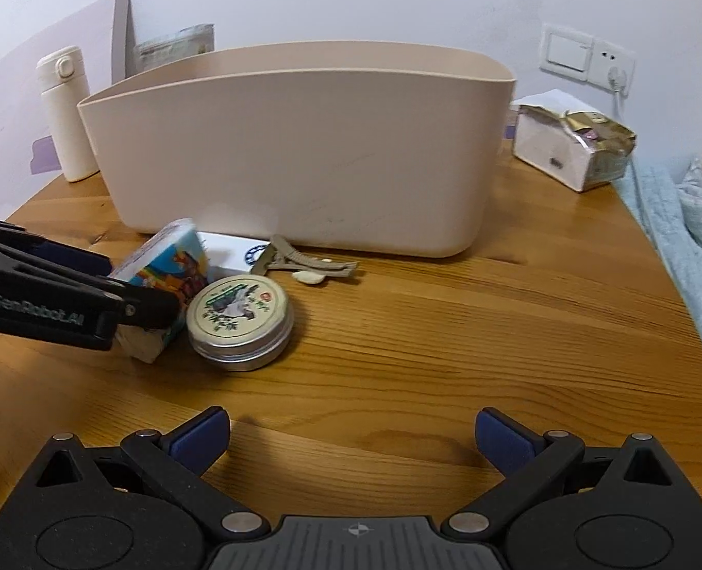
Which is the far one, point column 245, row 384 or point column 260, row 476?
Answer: point column 245, row 384
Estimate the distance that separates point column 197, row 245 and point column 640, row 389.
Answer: approximately 25.6 centimeters
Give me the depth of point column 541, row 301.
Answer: approximately 21.6 centimeters
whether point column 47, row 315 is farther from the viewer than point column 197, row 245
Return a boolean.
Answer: false
